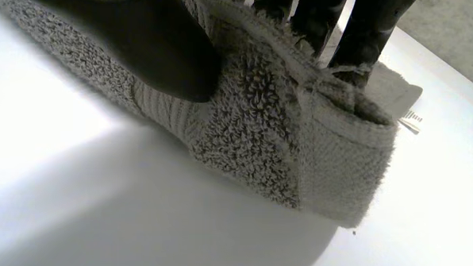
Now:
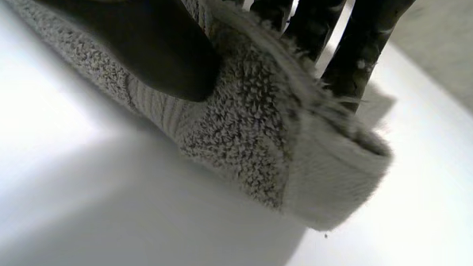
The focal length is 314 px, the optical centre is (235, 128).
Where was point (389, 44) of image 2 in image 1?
[405, 35]
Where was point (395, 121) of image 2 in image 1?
[422, 110]
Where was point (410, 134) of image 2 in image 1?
[439, 123]
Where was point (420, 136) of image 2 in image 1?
[448, 124]
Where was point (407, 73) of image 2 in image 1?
[427, 63]
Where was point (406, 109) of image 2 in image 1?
[431, 99]
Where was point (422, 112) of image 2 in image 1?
[447, 101]
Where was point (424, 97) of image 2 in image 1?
[447, 86]
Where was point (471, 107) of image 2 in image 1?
out of view
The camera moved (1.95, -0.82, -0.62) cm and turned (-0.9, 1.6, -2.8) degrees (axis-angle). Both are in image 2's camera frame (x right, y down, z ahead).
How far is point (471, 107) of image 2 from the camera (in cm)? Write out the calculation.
Same point in image 1: out of view, so can't triangulate
Depth by eye ≈ 60.3 cm
